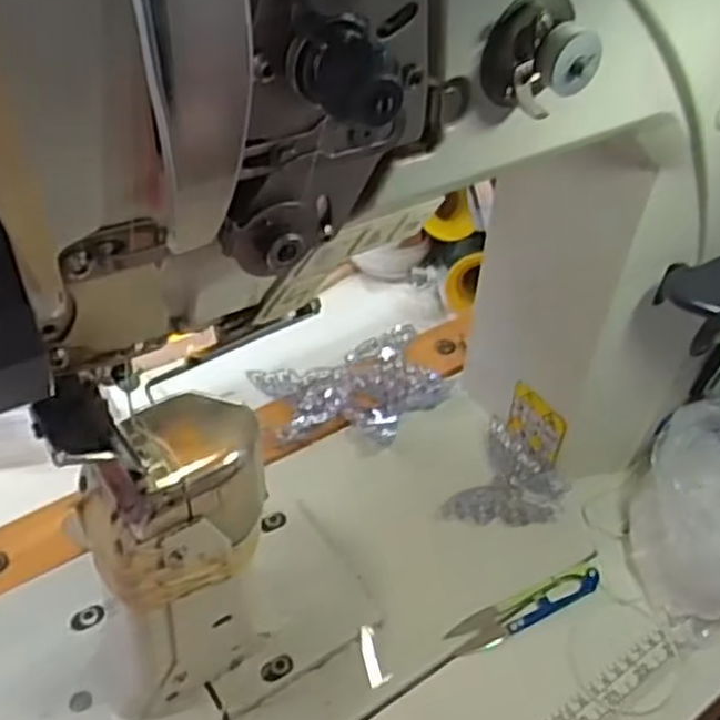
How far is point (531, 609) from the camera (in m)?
0.508
